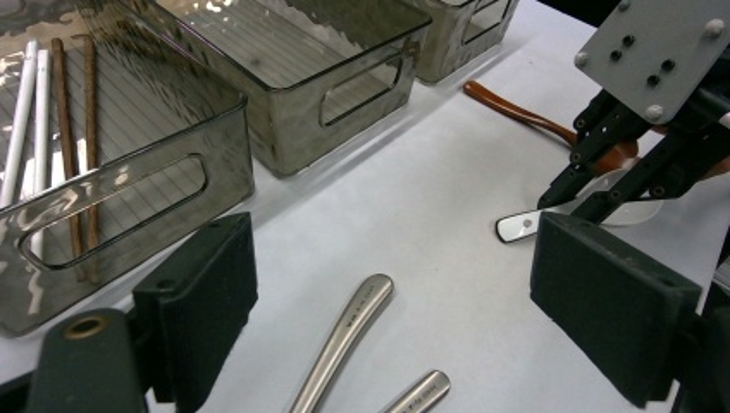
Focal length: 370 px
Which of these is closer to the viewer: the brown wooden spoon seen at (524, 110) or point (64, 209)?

Point (64, 209) is nearer.

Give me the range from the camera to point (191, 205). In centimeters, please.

Looks like 21.3 centimeters.

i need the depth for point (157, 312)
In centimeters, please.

Around 6.3 centimeters.

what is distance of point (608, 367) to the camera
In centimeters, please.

Around 7.5 centimeters.

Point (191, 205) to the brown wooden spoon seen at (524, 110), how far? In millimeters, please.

My estimate is 290 millimeters.

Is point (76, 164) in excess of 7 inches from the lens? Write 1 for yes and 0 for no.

1

